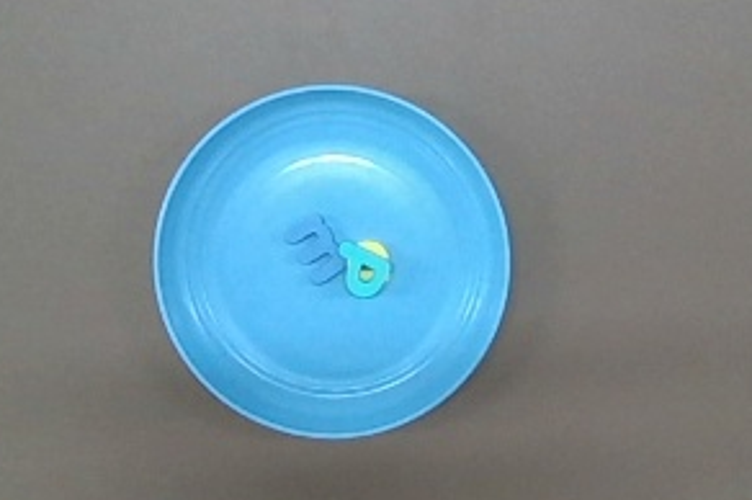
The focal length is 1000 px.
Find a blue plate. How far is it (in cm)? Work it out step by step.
Pixel: (330, 256)
Edge pixels: (155, 261), (508, 261)
Apparent span = 508 - 155 = 353 px
Real span ≈ 19.5 cm
Distance from the camera = focal length * real span / apparent span = 1000 * 19.5 / 353 = 55.2 cm
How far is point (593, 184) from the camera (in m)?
0.581
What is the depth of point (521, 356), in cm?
58.6
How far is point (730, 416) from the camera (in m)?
0.593
